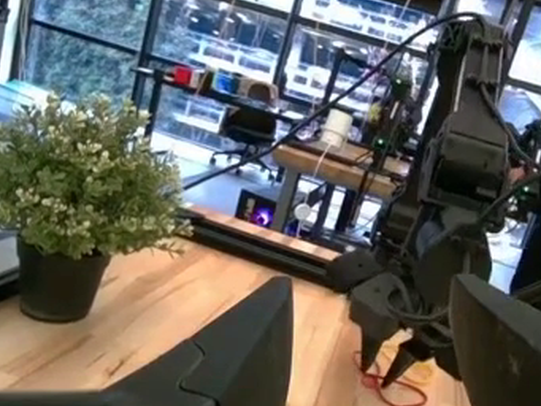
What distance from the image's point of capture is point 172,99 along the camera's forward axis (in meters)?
4.382

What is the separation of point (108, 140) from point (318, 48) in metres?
4.024

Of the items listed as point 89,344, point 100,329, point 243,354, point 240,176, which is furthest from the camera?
point 240,176

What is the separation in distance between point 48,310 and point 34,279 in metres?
0.035

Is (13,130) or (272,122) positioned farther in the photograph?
(272,122)

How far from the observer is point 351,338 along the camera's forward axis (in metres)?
0.641

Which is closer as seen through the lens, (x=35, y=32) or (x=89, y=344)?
(x=89, y=344)

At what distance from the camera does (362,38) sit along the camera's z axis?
416.3 centimetres

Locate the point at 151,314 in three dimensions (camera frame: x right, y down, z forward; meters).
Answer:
(-0.128, 0.123, 0.580)

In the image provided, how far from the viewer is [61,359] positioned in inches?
18.52

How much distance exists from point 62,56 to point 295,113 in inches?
90.09

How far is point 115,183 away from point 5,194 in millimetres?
83

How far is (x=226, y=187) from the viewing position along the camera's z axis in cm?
356.5

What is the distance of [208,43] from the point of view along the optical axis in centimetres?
451.1

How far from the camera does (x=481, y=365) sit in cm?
8.5

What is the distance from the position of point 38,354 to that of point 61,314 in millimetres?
58

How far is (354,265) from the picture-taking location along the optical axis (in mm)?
577

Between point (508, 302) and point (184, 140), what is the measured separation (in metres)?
4.391

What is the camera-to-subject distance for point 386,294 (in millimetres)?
477

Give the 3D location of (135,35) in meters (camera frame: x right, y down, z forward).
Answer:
(-1.161, -1.465, 4.675)

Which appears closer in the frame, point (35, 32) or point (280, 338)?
point (280, 338)

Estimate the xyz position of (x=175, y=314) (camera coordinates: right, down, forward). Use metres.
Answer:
(-0.105, 0.127, 0.596)

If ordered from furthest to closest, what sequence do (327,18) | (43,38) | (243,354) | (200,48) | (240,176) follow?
(43,38)
(200,48)
(327,18)
(240,176)
(243,354)
